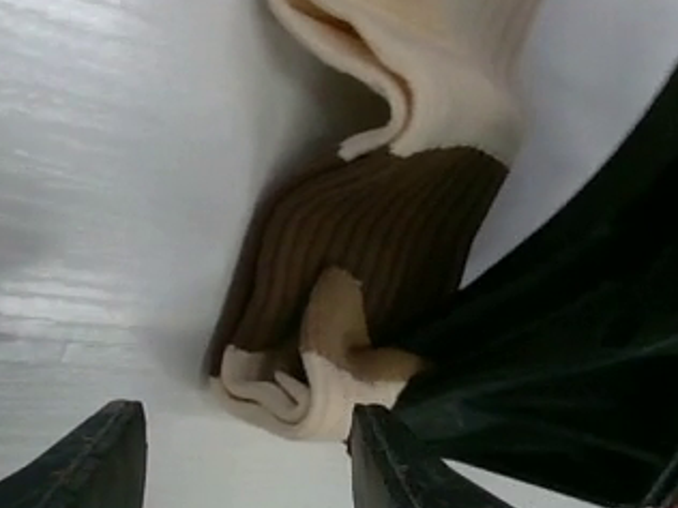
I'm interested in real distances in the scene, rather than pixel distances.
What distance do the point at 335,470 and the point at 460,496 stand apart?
0.15 meters

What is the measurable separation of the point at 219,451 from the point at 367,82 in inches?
3.79

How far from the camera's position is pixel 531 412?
20.7cm

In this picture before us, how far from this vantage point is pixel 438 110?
20.1cm

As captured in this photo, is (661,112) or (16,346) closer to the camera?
(16,346)

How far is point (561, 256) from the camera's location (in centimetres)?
19.2

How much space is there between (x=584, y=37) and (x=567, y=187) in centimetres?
4.9

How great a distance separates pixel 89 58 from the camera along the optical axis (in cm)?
15.5

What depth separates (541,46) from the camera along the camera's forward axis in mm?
260

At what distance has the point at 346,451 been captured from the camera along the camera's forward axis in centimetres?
24.5

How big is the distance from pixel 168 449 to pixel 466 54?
122mm

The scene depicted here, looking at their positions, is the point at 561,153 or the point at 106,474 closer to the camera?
the point at 106,474

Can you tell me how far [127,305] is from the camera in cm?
17.6

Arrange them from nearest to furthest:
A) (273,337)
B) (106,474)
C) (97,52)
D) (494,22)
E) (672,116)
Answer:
1. (106,474)
2. (97,52)
3. (672,116)
4. (273,337)
5. (494,22)

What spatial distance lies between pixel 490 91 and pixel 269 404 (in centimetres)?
9.7

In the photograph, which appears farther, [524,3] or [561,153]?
[561,153]

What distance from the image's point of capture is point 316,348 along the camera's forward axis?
192 mm

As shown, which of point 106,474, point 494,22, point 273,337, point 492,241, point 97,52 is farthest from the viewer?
point 492,241

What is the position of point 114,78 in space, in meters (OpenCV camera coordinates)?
(-0.043, -0.033, 0.160)

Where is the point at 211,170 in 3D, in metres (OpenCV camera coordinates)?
(-0.028, -0.018, 0.182)

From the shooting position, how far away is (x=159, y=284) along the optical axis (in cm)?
18.0

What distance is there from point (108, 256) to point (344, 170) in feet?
0.21

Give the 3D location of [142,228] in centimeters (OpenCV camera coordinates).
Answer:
(-4.1, -0.5, 17.3)
